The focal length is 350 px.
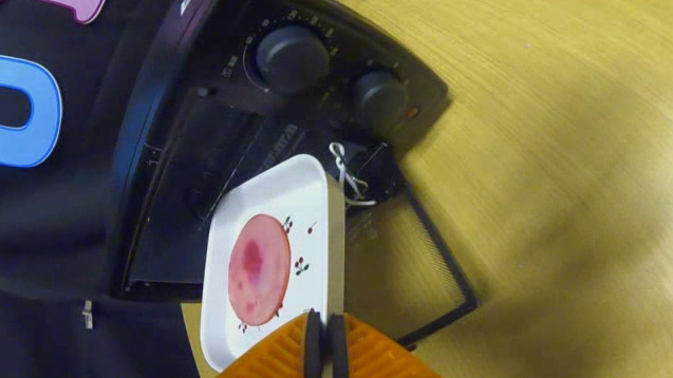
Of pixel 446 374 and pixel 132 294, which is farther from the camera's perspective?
pixel 132 294

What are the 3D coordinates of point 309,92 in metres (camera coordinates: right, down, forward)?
(-0.015, -0.061, 0.183)

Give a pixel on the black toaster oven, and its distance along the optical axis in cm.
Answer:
(218,46), 14.3 cm

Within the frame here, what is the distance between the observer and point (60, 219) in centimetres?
66.7

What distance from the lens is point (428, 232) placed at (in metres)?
0.24

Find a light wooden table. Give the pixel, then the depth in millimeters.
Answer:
(597,151), 158 millimeters

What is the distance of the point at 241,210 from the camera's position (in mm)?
235

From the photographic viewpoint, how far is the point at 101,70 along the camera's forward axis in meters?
0.54

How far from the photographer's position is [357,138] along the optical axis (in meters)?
0.23

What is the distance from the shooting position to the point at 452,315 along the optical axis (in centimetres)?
21.2

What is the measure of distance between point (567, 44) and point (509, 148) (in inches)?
3.73

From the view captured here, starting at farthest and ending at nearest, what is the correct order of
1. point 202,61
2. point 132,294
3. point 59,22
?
point 59,22 > point 132,294 > point 202,61

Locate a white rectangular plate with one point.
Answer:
(284, 195)

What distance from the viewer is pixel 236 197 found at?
0.767ft

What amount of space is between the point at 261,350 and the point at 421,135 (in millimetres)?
209

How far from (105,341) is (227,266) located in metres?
0.85

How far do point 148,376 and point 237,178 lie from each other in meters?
0.89

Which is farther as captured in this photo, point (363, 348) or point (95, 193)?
point (95, 193)

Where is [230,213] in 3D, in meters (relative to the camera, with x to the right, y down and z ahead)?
(-0.076, 0.021, 0.241)

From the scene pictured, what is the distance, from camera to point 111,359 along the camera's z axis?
2.236 feet
